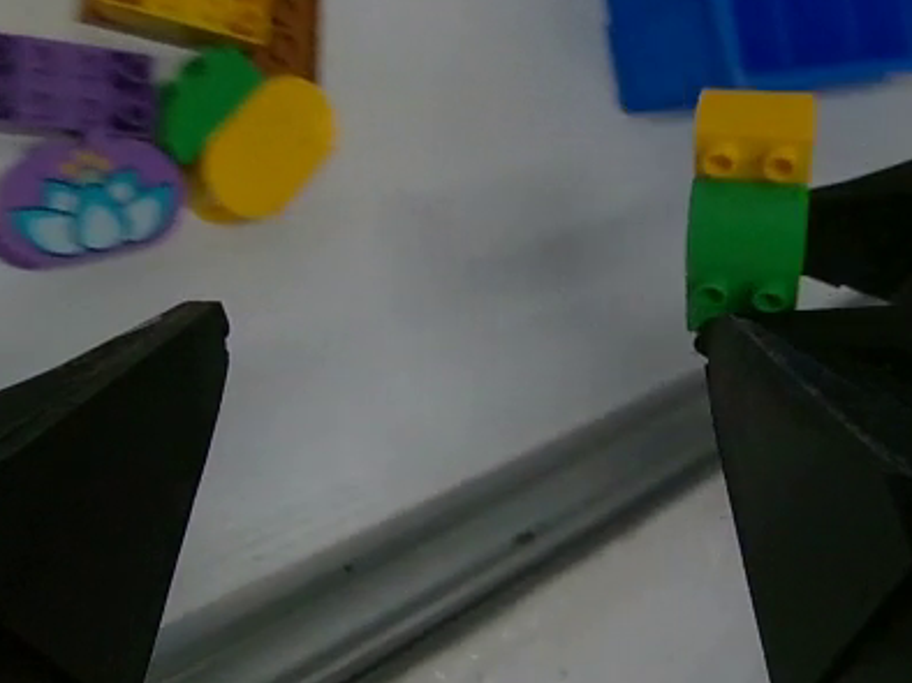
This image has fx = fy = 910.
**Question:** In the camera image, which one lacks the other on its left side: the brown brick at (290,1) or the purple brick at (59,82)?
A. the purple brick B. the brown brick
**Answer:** A

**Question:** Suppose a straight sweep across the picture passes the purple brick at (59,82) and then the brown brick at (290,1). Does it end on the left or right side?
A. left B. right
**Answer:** B

